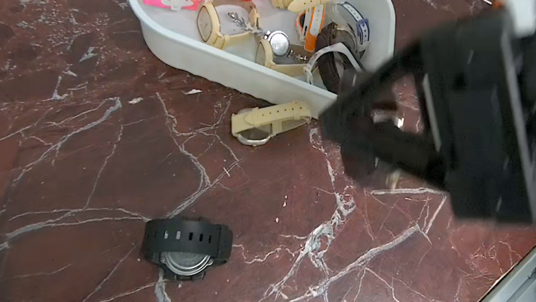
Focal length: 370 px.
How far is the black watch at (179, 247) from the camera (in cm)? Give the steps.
True span ≈ 5.8 cm
Edge pixels: (142, 243), (230, 254)
Apparent span = √((230 − 142)² + (254 − 243)²) = 89 px
Distance from the camera = focal length × true span ÷ apparent span = 370 × 5.8 ÷ 89 = 24.1 cm
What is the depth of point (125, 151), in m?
0.309
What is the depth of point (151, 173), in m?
0.310
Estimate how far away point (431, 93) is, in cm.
13.0
